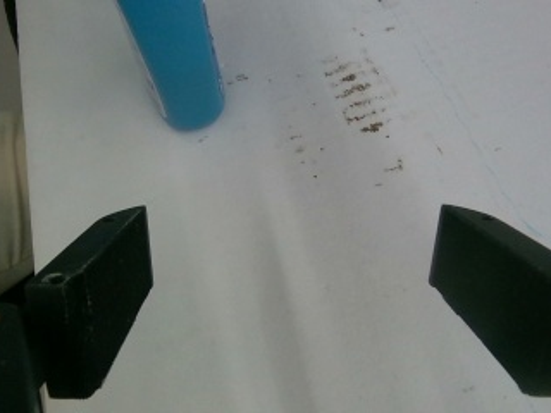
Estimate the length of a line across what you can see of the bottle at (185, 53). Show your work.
Real span ≈ 4.0 cm
Edges: (146, 69), (212, 43)
Span in pixels = √((212 - 146)² + (69 - 43)²) = 71 px
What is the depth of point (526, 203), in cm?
23.8
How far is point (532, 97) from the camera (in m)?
0.268
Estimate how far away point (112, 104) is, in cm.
27.6
